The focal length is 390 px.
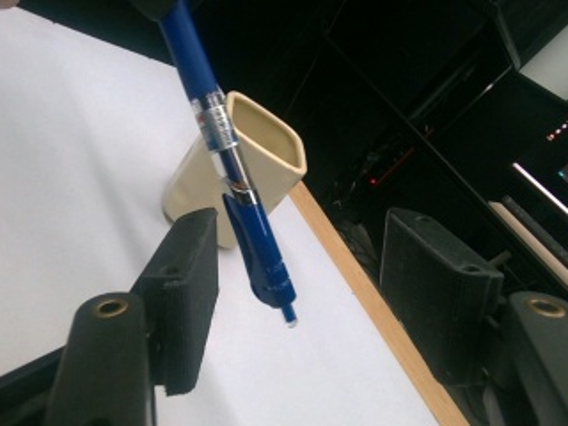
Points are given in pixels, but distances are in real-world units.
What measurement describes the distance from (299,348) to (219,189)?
0.154 meters

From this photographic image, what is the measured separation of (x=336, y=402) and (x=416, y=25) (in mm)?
1533

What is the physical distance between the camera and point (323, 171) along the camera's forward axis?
1.732 metres

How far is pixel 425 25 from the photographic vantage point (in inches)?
58.09

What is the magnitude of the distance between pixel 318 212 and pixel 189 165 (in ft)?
1.039

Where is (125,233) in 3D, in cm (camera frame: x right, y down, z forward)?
(-12.3, 1.6, 29.1)

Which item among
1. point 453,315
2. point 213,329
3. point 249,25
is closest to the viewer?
point 453,315

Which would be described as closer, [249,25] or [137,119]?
[137,119]

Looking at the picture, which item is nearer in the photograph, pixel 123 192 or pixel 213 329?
pixel 213 329

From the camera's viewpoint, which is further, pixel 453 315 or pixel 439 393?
pixel 439 393

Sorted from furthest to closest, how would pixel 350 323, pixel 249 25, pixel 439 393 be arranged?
1. pixel 249 25
2. pixel 439 393
3. pixel 350 323

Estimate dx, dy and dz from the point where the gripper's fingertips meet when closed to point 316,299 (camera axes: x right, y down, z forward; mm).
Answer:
(32, 83, 292)

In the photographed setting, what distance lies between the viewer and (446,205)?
186.0 cm

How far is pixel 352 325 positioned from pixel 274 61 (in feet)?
4.179

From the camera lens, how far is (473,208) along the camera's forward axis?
1.081 m

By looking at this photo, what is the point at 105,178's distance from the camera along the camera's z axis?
319mm

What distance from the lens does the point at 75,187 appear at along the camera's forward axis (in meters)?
0.290

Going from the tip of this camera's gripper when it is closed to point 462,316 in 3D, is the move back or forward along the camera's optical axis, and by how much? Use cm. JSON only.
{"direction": "back", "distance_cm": 4.1}

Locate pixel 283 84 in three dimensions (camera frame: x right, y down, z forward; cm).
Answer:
(-0.6, -51.4, 153.9)

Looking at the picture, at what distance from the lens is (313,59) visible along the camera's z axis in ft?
4.948

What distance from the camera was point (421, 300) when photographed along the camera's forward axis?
0.271 ft

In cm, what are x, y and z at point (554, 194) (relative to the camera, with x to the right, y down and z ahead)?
(96.7, -6.7, 143.9)

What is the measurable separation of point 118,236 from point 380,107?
3.637 ft

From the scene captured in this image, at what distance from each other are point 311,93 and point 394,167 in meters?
0.823

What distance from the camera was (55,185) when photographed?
10.92 inches

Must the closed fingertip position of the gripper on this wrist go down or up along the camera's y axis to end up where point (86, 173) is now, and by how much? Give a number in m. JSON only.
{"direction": "up", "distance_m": 0.040}

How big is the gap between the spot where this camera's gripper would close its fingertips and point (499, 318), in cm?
5.7
